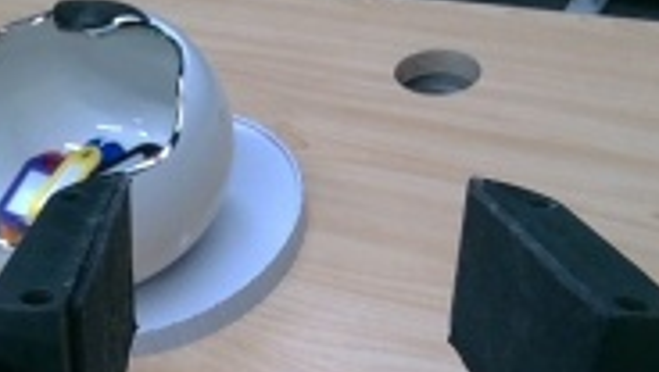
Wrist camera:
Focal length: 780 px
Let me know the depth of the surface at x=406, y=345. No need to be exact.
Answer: 32 cm
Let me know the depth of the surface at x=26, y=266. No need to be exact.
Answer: 8 cm
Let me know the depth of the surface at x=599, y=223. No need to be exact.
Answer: 37 cm
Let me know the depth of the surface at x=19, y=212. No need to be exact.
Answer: 34 cm
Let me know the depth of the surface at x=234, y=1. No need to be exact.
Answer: 57 cm
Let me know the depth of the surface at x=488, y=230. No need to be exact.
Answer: 10 cm
